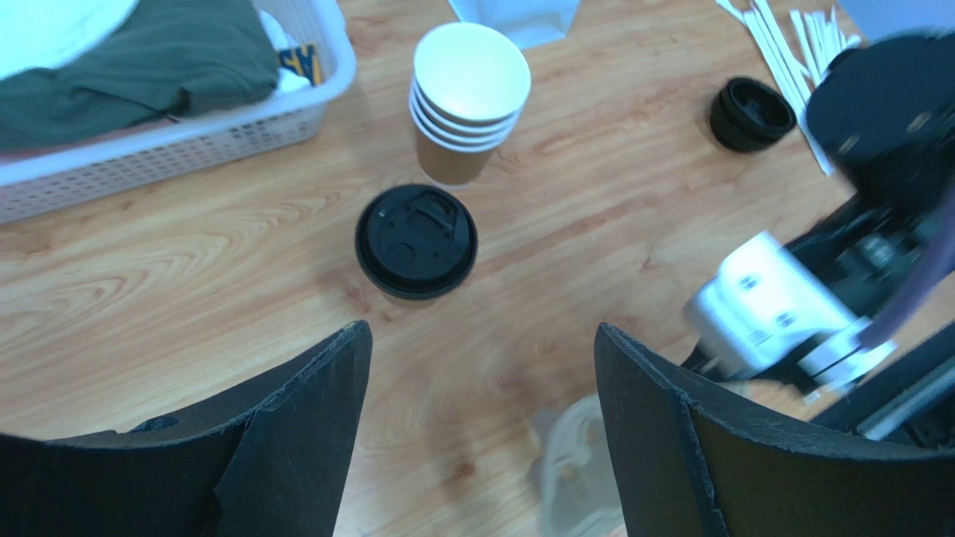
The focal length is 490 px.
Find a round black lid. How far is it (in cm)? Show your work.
Location: (415, 233)
Opposite edges: (416, 185), (416, 299)
Span in the image = 299 - 185 = 114 px
Physical span ≈ 8.2 cm
Depth = focal length · physical span / span in the image = 490 · 8.2 / 114 = 35.2 cm
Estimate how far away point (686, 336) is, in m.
0.47
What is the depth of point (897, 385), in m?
0.50
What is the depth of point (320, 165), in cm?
45.7
